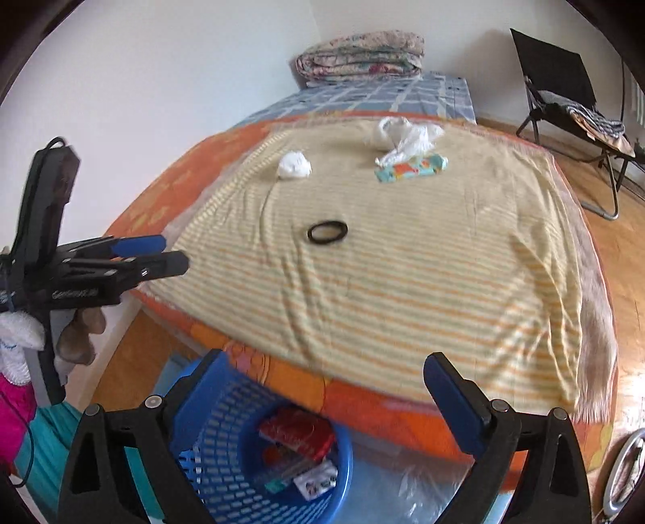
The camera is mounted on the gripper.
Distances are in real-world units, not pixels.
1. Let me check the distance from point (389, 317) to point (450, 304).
2.1 inches
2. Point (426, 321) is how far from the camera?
7.4 inches
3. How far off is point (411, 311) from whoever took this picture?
7.7 inches
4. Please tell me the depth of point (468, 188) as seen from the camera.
10.6 inches
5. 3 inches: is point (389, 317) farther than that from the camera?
yes
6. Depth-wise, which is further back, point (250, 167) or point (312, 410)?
point (250, 167)
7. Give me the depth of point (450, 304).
7.5 inches
